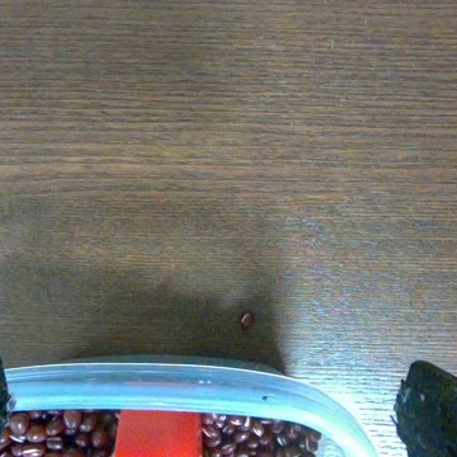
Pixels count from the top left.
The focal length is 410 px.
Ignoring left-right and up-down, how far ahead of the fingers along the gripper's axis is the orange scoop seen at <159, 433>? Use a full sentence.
The along-axis distance from the fingertips to the orange scoop seen at <159, 433> works out to 1.3 in.
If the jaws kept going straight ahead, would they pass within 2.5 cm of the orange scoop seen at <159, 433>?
No
